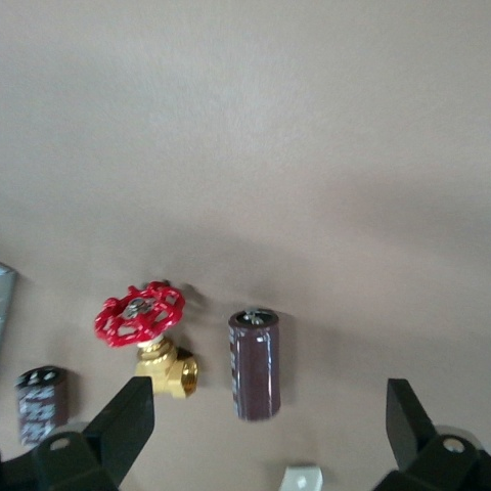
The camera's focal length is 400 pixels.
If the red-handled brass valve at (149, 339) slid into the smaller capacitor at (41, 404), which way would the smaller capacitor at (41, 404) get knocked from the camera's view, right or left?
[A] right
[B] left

B

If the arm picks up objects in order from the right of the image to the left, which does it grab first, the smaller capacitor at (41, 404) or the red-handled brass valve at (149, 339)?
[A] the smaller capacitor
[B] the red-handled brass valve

B

